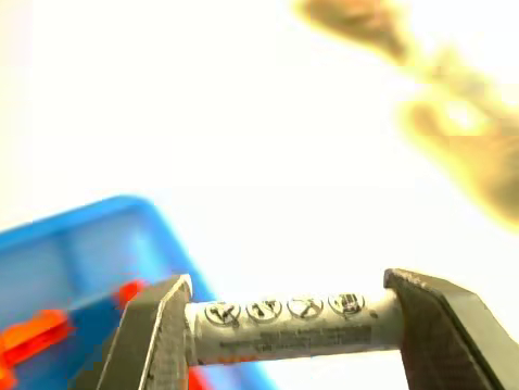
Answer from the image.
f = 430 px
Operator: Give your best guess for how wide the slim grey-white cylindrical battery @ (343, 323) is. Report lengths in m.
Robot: 0.012 metres
